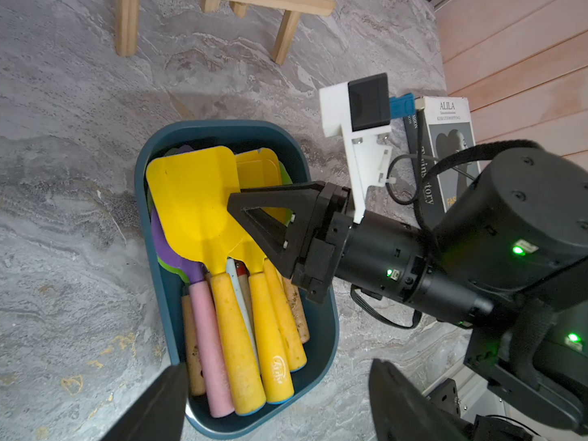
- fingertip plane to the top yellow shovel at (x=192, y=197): 142 mm
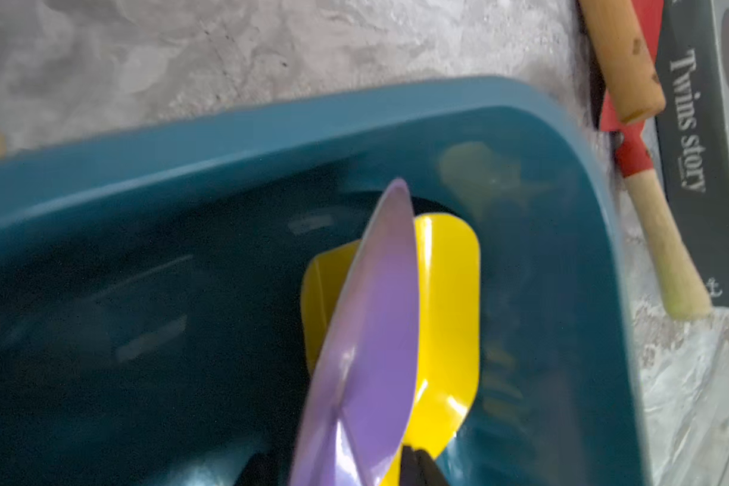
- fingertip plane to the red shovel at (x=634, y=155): 193 mm
